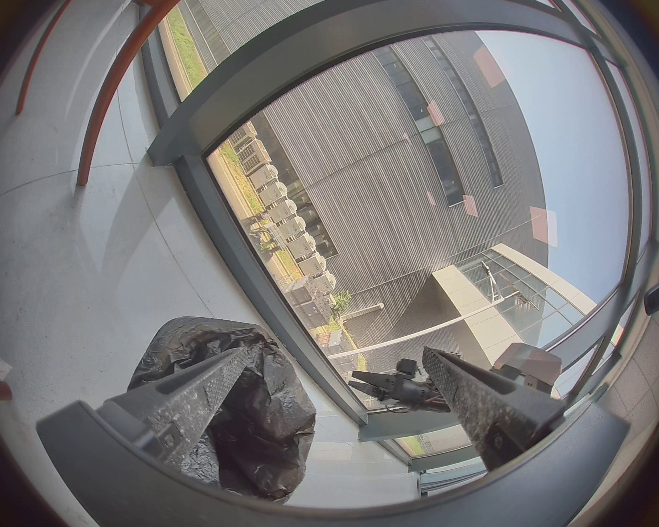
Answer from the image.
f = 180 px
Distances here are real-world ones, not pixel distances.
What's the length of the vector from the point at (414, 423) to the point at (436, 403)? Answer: ~73 centimeters
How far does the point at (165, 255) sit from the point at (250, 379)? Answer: Best guess: 35 centimeters.
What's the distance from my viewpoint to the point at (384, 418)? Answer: Roughly 79 centimeters from the viewpoint.
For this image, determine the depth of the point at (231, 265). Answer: 52 centimeters from the camera.
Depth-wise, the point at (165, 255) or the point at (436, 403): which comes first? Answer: It's the point at (436, 403).
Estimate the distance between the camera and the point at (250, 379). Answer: Roughly 23 centimeters from the viewpoint.
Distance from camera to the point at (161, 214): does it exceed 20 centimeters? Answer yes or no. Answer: Yes.
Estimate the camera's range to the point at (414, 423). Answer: Around 70 centimeters.
